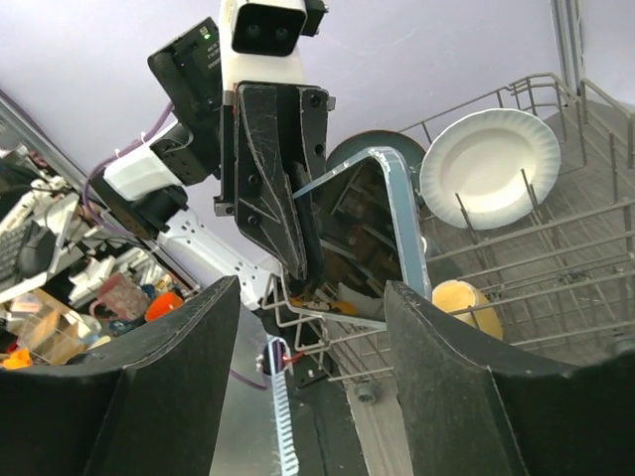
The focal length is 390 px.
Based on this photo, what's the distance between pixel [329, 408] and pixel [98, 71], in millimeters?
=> 706 millimetres.
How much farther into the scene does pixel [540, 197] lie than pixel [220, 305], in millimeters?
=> 499 millimetres.
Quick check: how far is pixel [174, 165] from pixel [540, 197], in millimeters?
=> 548 millimetres.
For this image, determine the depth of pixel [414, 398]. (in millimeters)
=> 100 millimetres.
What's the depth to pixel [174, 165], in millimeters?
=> 395 millimetres.
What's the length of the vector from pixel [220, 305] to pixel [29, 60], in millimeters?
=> 792 millimetres.
